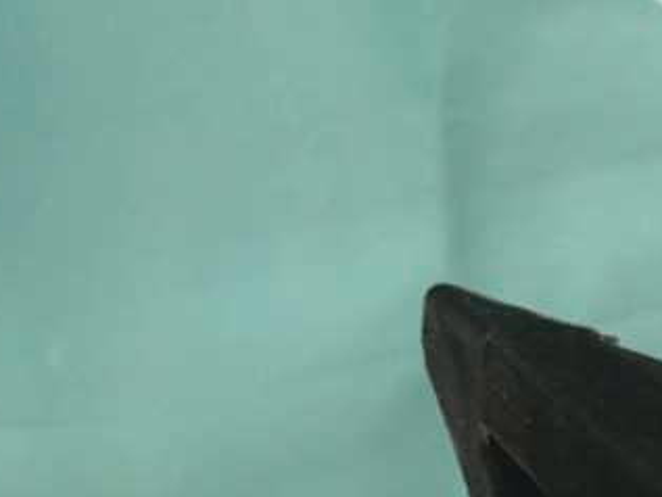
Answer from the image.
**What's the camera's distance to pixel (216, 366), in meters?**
Somewhere near 0.452m.

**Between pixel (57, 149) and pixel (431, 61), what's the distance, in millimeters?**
Somewhere around 119mm.

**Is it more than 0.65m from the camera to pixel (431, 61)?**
no

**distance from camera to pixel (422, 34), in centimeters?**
Its depth is about 41.5cm.

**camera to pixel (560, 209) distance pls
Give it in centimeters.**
I'd say 45.4cm.

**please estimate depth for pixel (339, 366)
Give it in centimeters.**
Somewhere near 46.3cm.

